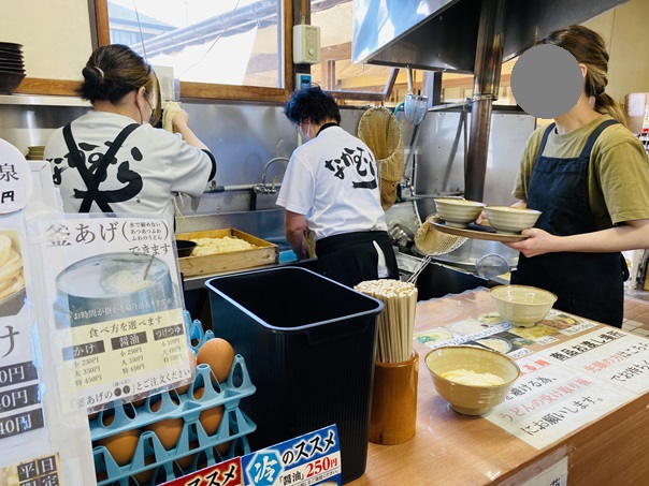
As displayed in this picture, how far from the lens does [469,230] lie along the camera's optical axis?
4.99 feet

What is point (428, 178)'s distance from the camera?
380 cm

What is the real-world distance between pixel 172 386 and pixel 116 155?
122 cm

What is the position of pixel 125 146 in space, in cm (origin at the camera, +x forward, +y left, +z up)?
(156, 68, 33)

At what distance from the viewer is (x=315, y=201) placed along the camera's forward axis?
2.36 m

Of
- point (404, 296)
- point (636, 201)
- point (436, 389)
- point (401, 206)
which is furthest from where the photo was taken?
point (401, 206)

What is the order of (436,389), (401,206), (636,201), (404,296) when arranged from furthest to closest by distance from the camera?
1. (401,206)
2. (636,201)
3. (436,389)
4. (404,296)

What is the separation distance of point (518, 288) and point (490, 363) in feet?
2.01

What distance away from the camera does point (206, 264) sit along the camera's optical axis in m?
2.16

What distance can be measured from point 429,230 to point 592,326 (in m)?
1.37

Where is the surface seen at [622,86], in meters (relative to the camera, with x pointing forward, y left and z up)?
(5.38, -3.50, 1.84)

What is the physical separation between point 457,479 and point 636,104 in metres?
5.79

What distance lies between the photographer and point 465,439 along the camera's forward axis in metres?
0.94

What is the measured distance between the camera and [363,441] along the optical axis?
0.82 metres

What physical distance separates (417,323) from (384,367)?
2.20 feet

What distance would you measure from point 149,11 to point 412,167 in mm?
2145

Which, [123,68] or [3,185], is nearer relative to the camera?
[3,185]

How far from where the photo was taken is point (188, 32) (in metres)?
2.91

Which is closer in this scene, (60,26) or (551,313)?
(551,313)

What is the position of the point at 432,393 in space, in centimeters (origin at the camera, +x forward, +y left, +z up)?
(113, -27, -37)

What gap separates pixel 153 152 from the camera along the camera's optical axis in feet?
5.34

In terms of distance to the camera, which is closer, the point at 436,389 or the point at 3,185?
the point at 3,185

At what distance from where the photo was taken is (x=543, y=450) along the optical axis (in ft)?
2.98
